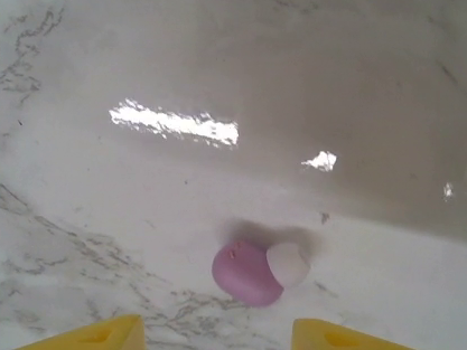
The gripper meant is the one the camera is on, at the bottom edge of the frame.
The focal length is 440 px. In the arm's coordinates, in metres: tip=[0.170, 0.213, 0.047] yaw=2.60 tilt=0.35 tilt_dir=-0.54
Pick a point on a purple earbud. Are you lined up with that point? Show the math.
Purple earbud: pixel (250, 273)
Spot straight below the gripper: (266, 234)
Error right in the picture ≈ -0.002 m
Error up in the picture ≈ -0.008 m
Picture right, in the arm's axes = (cos(yaw), sin(yaw)) = (cos(2.60), sin(2.60)) = (-0.857, 0.516)
Picture up, in the arm's axes = (-sin(yaw), cos(yaw)) = (-0.516, -0.857)
Move = error right * picture right + error up * picture up = -0.002 * (-0.857, 0.516) + (-0.008) * (-0.516, -0.857) = (0.006, 0.006) m
Target = tip + move = (0.170, 0.213) + (0.006, 0.006) = (0.176, 0.219) m
Distance to move = sqrt(0.006^2 + 0.006^2) = 0.008 m
Lined up (within 0.02 m)? 0.008 < 0.02, so yes
